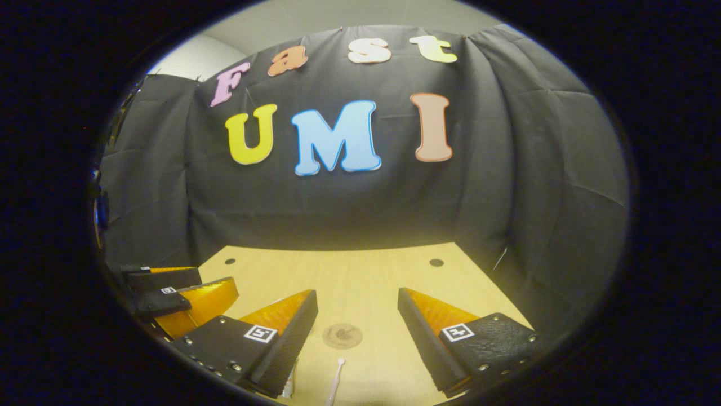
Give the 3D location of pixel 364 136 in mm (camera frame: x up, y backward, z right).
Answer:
(334, -594, 33)

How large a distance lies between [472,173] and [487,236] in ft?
0.98

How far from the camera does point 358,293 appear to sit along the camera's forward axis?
476 mm

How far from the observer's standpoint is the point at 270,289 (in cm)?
50.5

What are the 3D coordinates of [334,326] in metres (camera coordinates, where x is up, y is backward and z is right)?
(-0.267, -0.349, -0.046)

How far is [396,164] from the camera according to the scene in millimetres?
616

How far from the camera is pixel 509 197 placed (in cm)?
55.7

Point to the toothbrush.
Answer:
(335, 380)

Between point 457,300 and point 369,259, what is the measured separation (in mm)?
358

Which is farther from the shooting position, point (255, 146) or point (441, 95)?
point (255, 146)

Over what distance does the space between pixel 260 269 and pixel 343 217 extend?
0.40 m

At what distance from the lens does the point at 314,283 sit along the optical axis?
537 millimetres

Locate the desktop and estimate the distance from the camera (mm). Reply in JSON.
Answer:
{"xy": [349, 270], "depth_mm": 600}

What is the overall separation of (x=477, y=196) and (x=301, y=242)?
0.76 m

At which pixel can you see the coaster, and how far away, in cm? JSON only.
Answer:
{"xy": [343, 335], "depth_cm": 31.8}

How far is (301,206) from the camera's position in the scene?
0.73 meters

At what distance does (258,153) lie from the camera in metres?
0.69

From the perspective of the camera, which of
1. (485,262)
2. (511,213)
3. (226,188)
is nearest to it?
(511,213)

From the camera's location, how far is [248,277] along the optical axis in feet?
1.82
